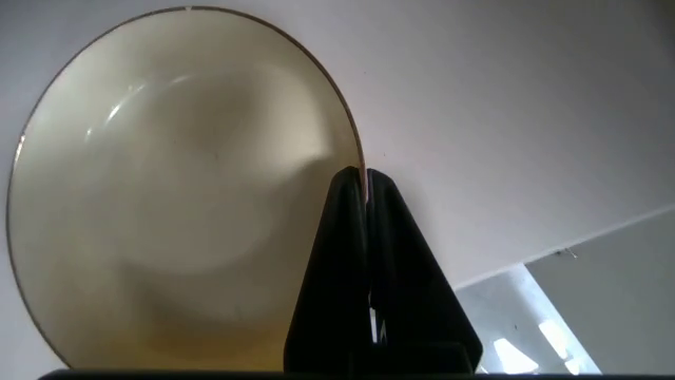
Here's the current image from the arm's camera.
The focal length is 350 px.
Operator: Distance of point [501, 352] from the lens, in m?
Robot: 0.518 m
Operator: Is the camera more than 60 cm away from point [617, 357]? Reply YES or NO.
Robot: NO
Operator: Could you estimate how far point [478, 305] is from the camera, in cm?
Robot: 52.9 cm
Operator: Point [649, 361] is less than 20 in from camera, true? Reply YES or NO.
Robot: YES
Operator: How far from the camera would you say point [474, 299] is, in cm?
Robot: 53.2 cm
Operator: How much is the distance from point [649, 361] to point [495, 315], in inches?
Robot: 9.1 in
